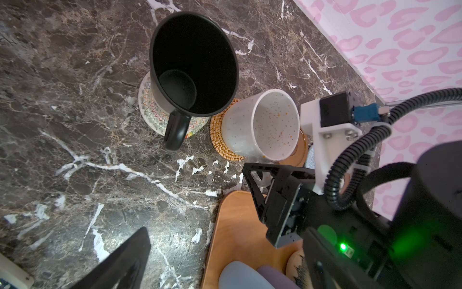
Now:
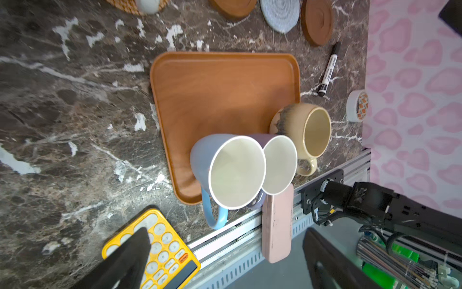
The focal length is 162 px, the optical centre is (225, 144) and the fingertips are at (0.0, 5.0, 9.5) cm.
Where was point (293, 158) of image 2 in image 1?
out of view
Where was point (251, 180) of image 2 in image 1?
out of view
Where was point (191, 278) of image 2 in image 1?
out of view
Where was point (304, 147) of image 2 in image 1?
out of view
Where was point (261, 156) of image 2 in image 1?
out of view
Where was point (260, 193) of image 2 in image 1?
out of view
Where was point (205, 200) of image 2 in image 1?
out of view
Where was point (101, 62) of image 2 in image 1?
[193, 186]
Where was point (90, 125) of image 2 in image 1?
[164, 230]
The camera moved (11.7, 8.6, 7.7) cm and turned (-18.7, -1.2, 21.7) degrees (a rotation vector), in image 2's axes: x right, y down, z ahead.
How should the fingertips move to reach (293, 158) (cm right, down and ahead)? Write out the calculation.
In image 1: out of view, so can't triangulate
Depth ≈ 26.8 cm
Right of the camera = (x - centre x) · depth / focal length = (293 - 225) · 26.8 / 162 = 11.2 cm
Down from the camera = (y - centre y) · depth / focal length = (158 - 144) · 26.8 / 162 = 2.3 cm
Offset = (right, down, depth) - fingertips = (11.2, 2.3, 26.8) - (0.0, 5.0, 9.5) = (11.2, -2.7, 17.3) cm
If I closed now, would that point be between the fingertips? no
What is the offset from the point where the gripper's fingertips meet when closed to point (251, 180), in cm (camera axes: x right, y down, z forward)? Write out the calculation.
In image 1: out of view, so can't triangulate
Depth ≈ 21.8 cm
Right of the camera ≈ 3.5 cm
Down from the camera ≈ 4.6 cm
Offset = (right, down, depth) - fingertips = (3.5, 4.6, 21.8) - (0.0, 5.0, 9.5) = (3.5, -0.4, 12.3) cm
If I closed now, would that point be between the fingertips? no
